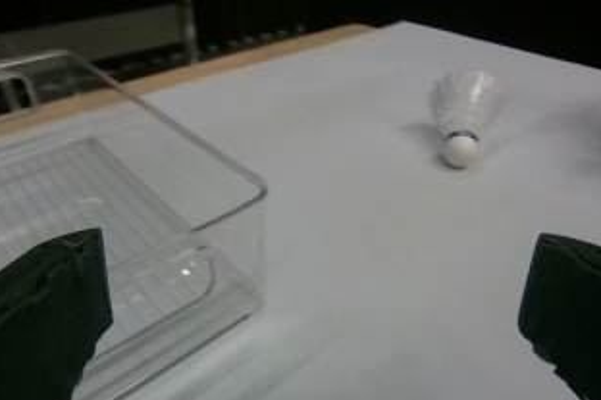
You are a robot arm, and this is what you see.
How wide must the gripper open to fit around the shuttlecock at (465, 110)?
4.7 centimetres

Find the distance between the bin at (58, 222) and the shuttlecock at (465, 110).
32.3 centimetres

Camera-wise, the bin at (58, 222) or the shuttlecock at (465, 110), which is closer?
the bin

